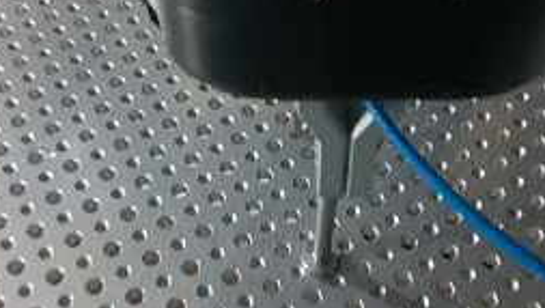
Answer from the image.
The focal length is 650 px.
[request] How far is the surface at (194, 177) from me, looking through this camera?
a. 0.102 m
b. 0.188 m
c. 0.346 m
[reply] c
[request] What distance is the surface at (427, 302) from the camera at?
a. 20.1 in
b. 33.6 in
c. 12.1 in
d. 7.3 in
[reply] c
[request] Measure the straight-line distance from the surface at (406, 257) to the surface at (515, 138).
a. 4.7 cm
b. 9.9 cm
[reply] b
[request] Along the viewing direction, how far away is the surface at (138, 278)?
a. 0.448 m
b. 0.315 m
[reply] b
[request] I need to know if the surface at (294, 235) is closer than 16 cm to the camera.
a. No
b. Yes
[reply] a
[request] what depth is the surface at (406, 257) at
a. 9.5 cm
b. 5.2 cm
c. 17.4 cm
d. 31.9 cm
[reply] d
